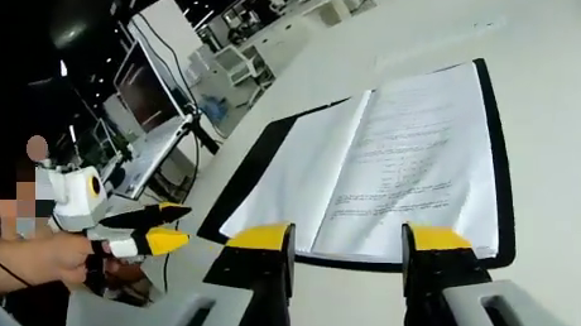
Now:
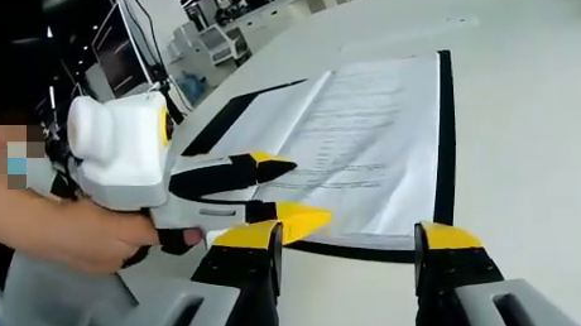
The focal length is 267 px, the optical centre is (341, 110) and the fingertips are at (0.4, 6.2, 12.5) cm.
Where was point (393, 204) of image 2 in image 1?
[463, 221]
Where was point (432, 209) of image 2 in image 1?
[496, 219]
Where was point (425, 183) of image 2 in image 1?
[488, 197]
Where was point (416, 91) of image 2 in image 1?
[462, 105]
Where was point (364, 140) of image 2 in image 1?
[423, 161]
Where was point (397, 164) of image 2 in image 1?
[459, 182]
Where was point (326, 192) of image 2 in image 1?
[397, 216]
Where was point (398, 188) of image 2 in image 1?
[465, 205]
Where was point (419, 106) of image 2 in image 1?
[469, 121]
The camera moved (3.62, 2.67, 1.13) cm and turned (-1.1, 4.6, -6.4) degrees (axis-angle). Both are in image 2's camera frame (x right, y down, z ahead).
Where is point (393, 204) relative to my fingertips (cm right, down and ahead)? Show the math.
Same point in image 1: (463, 221)
Lens distortion: too large to triangulate
Depth by eye ≈ 18.9 cm
Right of the camera ≈ 3.9 cm
Down from the camera ≈ 7.0 cm
From the fingertips = (right, down, depth) - fingertips = (3.9, 7.0, 18.9) - (0.4, 6.2, 12.5) = (3.5, 0.8, 6.4) cm
Between the fingers? no
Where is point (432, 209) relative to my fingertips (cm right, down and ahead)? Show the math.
Same point in image 1: (496, 219)
Lens distortion: too large to triangulate
Depth by eye ≈ 17.8 cm
Right of the camera ≈ 6.6 cm
Down from the camera ≈ 7.2 cm
From the fingertips = (right, down, depth) - fingertips = (6.6, 7.2, 17.8) - (0.4, 6.2, 12.5) = (6.2, 1.0, 5.3) cm
Between the fingers? no
